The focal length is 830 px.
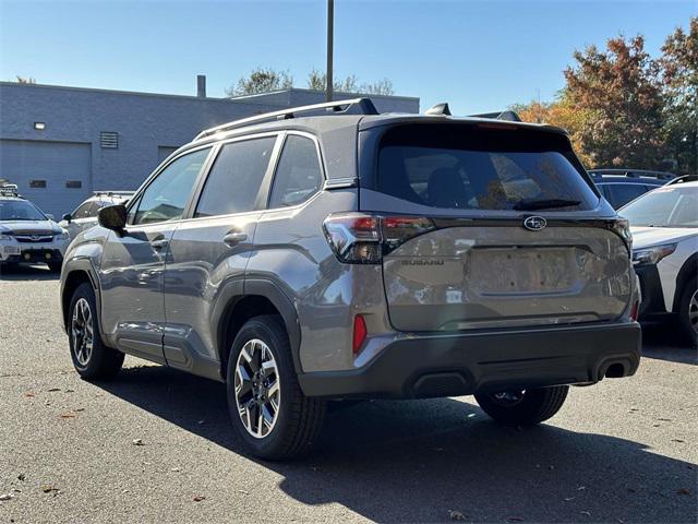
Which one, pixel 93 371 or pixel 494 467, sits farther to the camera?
pixel 93 371

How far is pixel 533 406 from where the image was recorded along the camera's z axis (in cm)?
555

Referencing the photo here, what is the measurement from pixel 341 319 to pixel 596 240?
157 cm

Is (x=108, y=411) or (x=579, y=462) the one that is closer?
(x=579, y=462)

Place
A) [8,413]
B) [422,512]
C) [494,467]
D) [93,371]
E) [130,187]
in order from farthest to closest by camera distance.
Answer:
1. [130,187]
2. [93,371]
3. [8,413]
4. [494,467]
5. [422,512]

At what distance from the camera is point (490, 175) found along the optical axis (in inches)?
181

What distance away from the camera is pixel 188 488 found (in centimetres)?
438

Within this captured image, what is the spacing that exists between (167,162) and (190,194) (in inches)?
30.4

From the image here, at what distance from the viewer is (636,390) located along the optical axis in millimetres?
6770

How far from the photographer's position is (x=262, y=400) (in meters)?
4.82

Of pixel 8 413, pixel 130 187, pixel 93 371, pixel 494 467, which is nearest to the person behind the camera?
pixel 494 467

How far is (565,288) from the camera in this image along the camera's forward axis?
454cm

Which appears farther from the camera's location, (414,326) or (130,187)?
(130,187)

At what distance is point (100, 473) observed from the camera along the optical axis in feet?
15.1

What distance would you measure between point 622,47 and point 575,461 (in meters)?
28.7

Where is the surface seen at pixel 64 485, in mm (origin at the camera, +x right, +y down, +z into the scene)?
(-1514, 1188, 4410)

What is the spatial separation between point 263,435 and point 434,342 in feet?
4.27

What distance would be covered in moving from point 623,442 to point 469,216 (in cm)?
206

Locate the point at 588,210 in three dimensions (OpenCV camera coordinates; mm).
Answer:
(1362, -295, 4711)

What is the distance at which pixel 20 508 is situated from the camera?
13.4ft

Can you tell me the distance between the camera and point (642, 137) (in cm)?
3048

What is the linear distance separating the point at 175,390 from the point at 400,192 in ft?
11.1

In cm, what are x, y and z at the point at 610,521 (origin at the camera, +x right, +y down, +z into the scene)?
(126, 124, 398)
